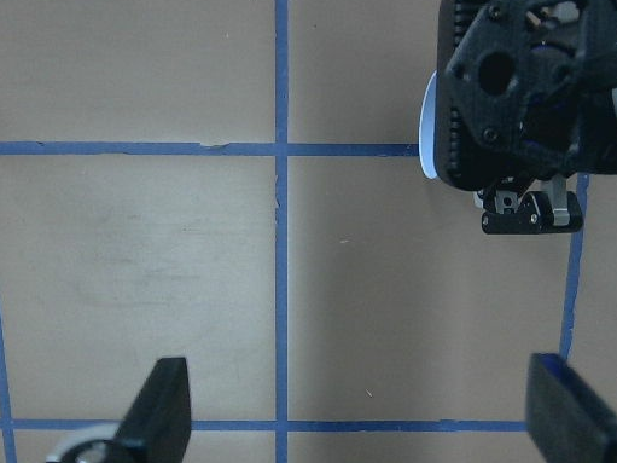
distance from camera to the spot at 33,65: 43 centimetres
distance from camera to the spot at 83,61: 43 centimetres
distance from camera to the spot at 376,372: 48 centimetres
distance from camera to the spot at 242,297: 46 centimetres
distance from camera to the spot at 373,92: 43 centimetres
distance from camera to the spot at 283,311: 47 centimetres
